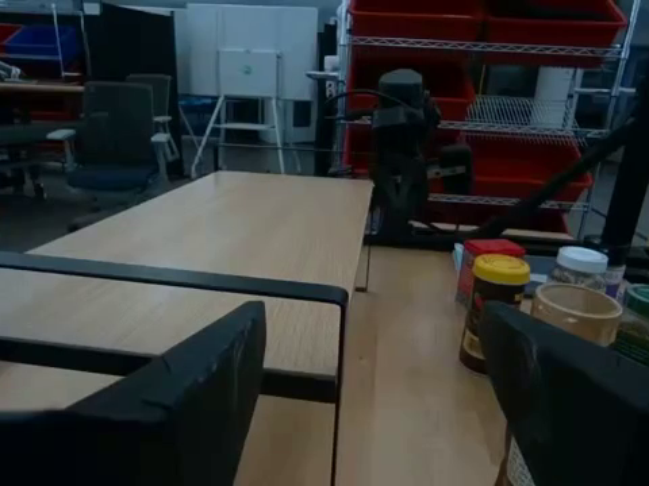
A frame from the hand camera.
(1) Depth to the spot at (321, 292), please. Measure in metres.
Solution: 0.148 metres
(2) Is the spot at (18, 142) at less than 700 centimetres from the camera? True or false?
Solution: true
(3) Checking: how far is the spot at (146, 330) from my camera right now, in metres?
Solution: 0.184 metres
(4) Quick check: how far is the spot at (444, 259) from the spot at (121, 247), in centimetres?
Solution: 52.8 centimetres
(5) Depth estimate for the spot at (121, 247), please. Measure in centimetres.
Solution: 28.1 centimetres
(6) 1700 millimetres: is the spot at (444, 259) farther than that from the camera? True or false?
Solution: false
